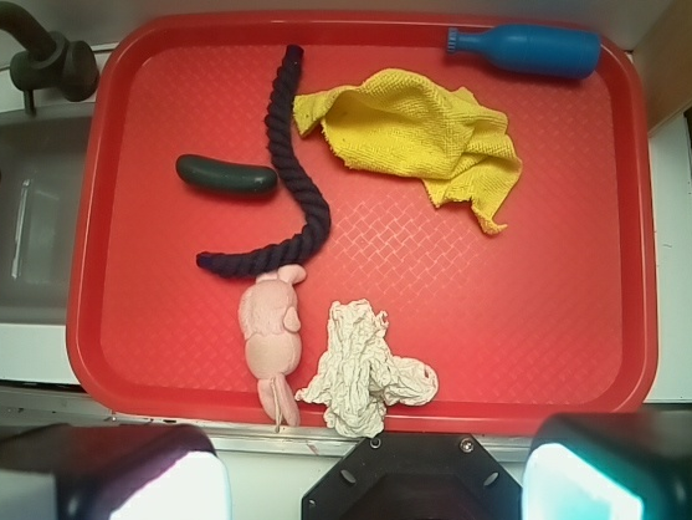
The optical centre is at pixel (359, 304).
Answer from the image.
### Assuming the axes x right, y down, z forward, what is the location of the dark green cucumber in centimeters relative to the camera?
-9.1, -8.9, 28.0

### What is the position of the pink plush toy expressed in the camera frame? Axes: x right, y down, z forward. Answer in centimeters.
-5.5, 1.6, 25.6

